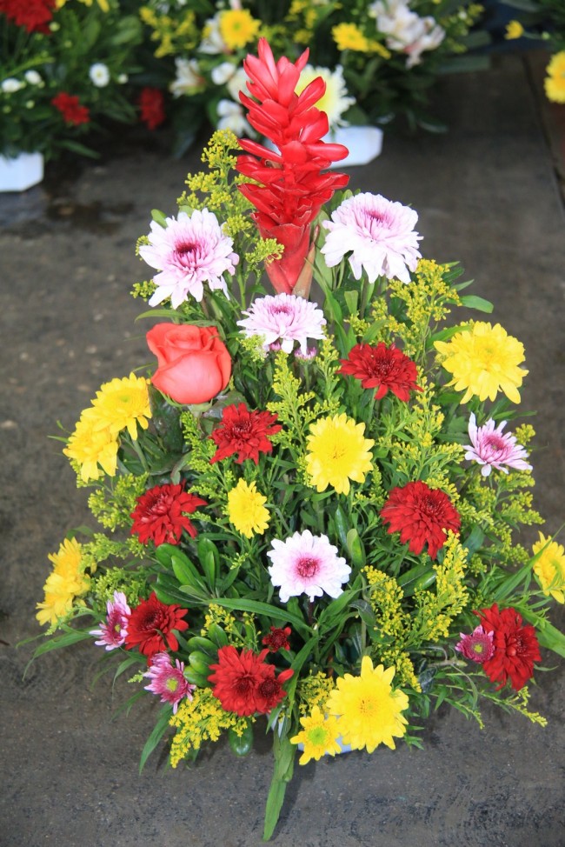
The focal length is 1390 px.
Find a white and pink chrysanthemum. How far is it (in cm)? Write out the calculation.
Location: (373, 237)
Opposite edges: (322, 221), (420, 253)
Span in the image = √((420 - 322)² + (253 - 221)²) = 103 px
Actual span ≈ 7.1 cm
Distance = focal length × actual span / span in the image = 1390 × 7.1 / 103 = 95.8 cm
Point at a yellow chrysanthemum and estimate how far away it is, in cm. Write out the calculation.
Location: (368, 708)
Opposite edges: (363, 656), (376, 746)
Span in the image = √((376 - 363)² + (746 - 656)²) = 91 px
Actual span ≈ 6.2 cm
Distance = focal length × actual span / span in the image = 1390 × 6.2 / 91 = 94.7 cm
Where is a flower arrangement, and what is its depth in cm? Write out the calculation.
Location: (308, 472)
Opposite edges: (265, 46), (271, 831)
Span in the image = √((271 - 265)² + (831 - 46)²) = 785 px
Actual span ≈ 57.4 cm
Distance = focal length × actual span / span in the image = 1390 × 57.4 / 785 = 101.6 cm
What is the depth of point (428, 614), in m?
1.00
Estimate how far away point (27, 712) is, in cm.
119.3
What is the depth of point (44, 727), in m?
1.18
